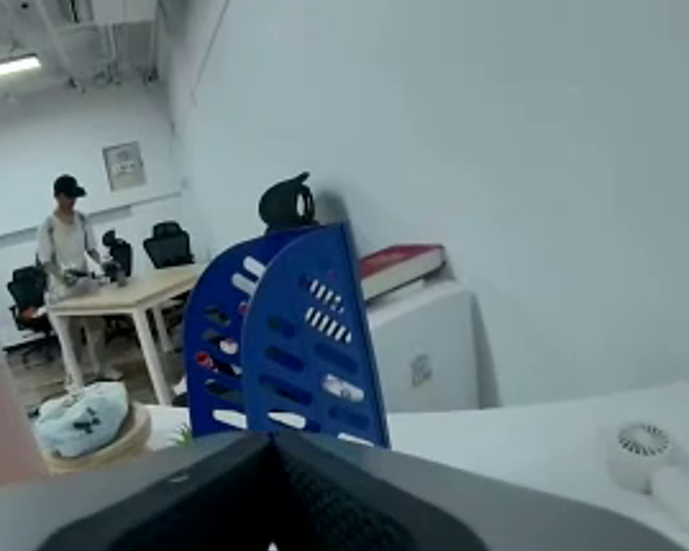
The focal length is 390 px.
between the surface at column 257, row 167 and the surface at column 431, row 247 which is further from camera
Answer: The surface at column 257, row 167.
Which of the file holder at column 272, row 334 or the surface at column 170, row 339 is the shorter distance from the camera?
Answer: The file holder at column 272, row 334.
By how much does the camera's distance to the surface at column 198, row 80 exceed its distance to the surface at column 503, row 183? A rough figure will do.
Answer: 6 feet.
